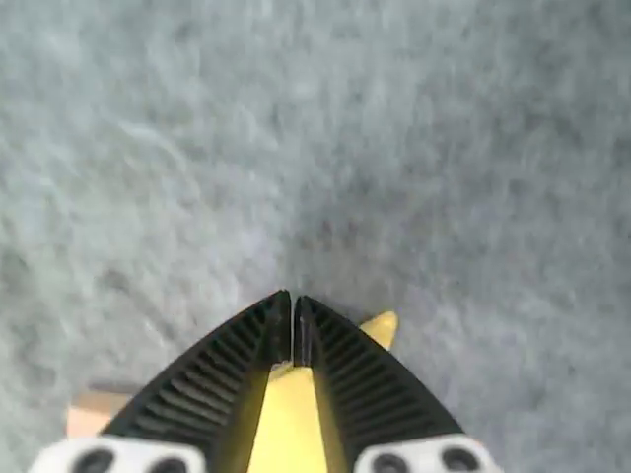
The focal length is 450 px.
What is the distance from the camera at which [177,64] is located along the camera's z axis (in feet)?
0.365

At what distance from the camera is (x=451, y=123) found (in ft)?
0.362

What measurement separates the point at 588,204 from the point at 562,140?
0.018 m

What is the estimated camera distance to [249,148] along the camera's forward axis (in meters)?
0.115

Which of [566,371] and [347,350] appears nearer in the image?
[347,350]

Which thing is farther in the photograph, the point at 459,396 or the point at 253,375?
the point at 459,396

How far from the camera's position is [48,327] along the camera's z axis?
0.134 meters

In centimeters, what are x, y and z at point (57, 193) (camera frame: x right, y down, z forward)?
(-6.9, -1.0, 12.2)

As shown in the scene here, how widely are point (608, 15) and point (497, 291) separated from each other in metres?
0.071

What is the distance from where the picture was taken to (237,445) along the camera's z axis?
0.276 feet

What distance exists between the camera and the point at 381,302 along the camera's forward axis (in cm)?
12.5

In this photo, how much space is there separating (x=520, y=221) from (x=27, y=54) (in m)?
0.132

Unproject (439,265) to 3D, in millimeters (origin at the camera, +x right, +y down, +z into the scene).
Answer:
(35, 9, 121)

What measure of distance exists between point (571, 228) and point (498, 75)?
44 mm

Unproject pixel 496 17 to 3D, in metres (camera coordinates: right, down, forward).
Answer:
(0.043, -0.049, 0.103)

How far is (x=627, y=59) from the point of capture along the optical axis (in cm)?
10.3

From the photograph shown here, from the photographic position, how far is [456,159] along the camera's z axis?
0.369ft

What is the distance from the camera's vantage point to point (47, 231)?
4.94 inches

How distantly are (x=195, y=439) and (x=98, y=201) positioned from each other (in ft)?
0.240

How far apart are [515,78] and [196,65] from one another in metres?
0.077
